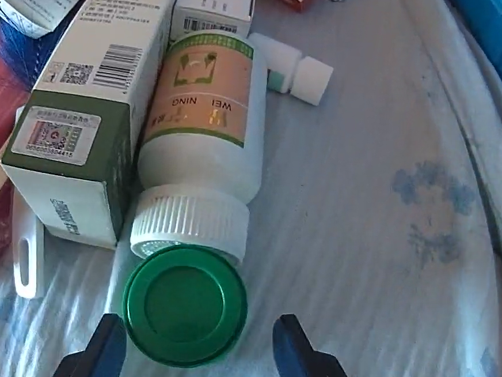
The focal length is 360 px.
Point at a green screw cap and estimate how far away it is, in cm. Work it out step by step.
Pixel: (185, 306)
Edge pixels: (122, 306), (247, 306)
Size in pixels = 247 - 122 = 125 px
Real size ≈ 4.0 cm
Depth = focal length * real size / size in pixels = 360 * 4.0 / 125 = 11.5 cm
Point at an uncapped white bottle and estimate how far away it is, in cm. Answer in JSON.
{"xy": [201, 124], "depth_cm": 12.7}
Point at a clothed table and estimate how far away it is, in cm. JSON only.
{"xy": [380, 274], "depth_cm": 15.1}
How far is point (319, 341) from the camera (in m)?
0.143
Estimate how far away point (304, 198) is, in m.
0.166
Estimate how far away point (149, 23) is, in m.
0.119
